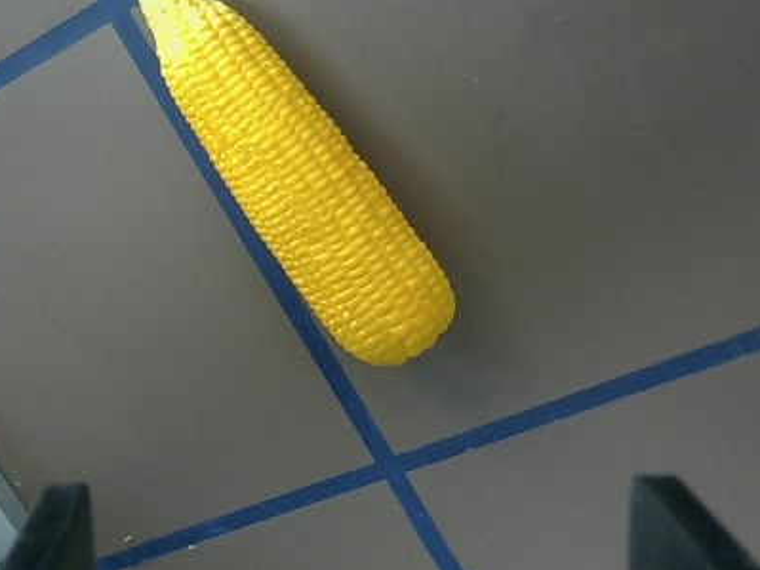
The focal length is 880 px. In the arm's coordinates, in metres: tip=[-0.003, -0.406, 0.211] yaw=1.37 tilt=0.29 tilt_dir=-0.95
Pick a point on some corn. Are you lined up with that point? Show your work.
Corn: at (376, 286)
Where the gripper would land: (418, 165)
Gap right in the image ≈ -0.011 m
Gap up in the image ≈ -0.035 m
Image right, in the arm's axes = (cos(yaw), sin(yaw)) = (cos(1.37), sin(1.37)) = (0.199, 0.980)
Image up, in the arm's axes = (-sin(yaw), cos(yaw)) = (-0.980, 0.199)
Move = gap right × image right + gap up × image up = -0.011 × (0.199, 0.980) + (-0.035) × (-0.980, 0.199) = (0.032, -0.018) m
Target = tip + move = (-0.003, -0.406) + (0.032, -0.018) = (0.029, -0.424) m
Distance to move = √(0.032² + (-0.018)²) = 0.037 m
Lined up (within 0.02 m)? 0.037 ≥ 0.02, so no
